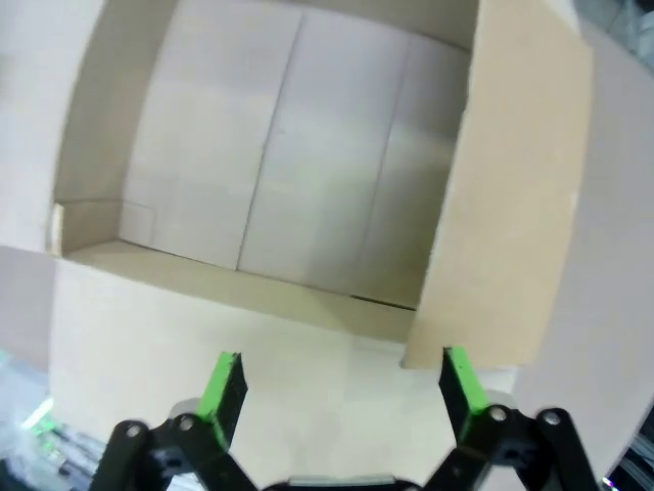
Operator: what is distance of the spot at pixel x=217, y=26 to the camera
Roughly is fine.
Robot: About 28 centimeters.
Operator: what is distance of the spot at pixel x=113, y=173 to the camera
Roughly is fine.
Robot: About 28 centimeters.
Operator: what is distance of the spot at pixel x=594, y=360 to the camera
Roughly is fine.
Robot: About 35 centimeters.
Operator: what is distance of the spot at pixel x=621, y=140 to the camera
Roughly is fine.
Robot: About 31 centimeters.
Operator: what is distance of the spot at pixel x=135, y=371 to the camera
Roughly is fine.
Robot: About 22 centimeters.
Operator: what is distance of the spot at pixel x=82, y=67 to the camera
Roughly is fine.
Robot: About 19 centimeters.
